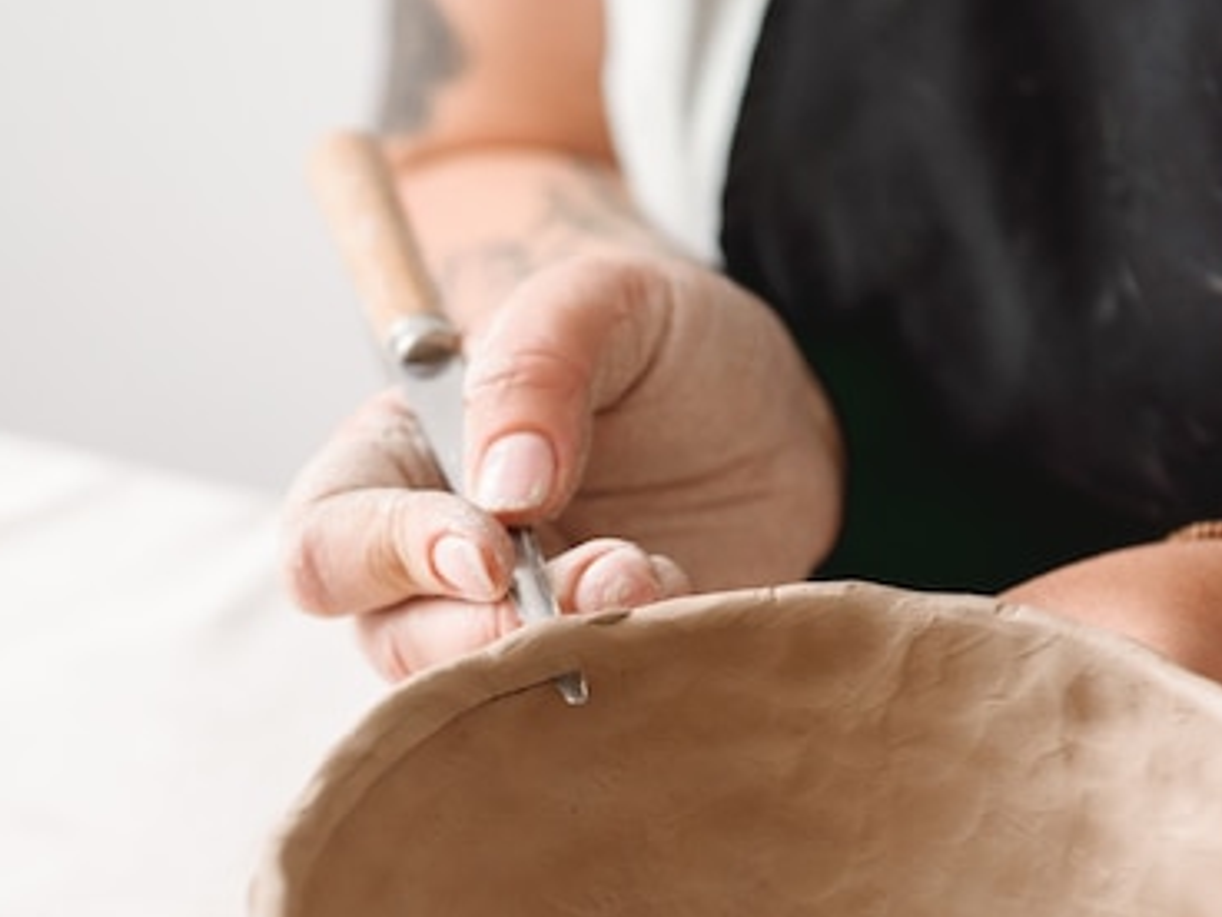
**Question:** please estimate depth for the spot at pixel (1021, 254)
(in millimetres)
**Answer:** 830 millimetres

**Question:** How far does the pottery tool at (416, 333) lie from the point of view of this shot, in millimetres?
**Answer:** 754 millimetres

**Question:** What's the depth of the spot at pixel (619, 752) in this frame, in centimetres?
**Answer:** 64.5 centimetres

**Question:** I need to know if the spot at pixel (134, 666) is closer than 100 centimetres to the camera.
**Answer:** yes

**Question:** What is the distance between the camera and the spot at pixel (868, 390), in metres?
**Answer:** 0.871 metres

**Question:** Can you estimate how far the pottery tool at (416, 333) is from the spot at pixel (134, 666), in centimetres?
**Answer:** 12.3 centimetres

